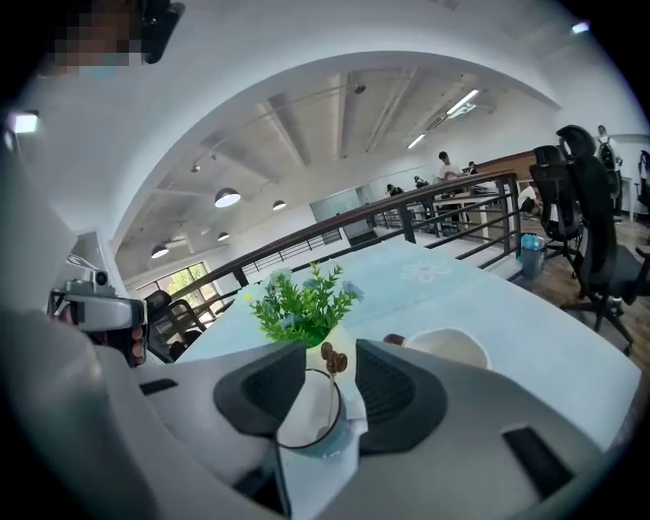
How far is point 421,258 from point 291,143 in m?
4.72

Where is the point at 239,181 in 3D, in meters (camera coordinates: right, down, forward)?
(-2.790, -2.554, 4.144)

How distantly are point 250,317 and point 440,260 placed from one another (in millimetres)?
711

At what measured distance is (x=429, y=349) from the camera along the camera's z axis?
5.58 inches

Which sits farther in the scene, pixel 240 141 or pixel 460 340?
pixel 240 141

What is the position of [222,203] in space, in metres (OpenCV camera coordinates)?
(-1.985, -1.108, 2.489)

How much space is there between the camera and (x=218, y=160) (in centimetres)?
285.5

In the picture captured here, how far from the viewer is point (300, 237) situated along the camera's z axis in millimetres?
1014

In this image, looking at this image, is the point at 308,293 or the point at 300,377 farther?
the point at 308,293

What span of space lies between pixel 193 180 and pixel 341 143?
451.9 cm

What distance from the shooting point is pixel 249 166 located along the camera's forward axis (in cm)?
374.5

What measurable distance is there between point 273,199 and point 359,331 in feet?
20.60

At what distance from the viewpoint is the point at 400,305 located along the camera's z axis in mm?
321

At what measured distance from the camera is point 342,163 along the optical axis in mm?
5288

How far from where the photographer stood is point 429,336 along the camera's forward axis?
0.507 ft

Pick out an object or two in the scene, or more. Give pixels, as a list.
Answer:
- cup [306,412]

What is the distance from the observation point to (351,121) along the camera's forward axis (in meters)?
3.34

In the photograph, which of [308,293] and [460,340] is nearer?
[460,340]
